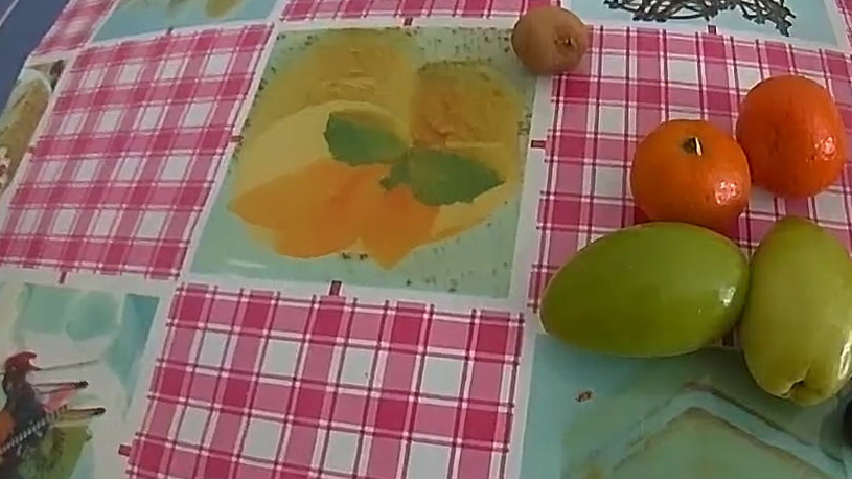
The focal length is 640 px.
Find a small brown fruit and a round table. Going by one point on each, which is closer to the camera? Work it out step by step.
Small brown fruit: pixel (549, 41), depth ≈ 20.8 cm
Round table: pixel (5, 146), depth ≈ 24.6 cm
Compare the depths: 20.8 < 24.6
Answer: small brown fruit
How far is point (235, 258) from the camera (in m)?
0.21
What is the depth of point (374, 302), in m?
0.20
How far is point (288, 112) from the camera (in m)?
0.23
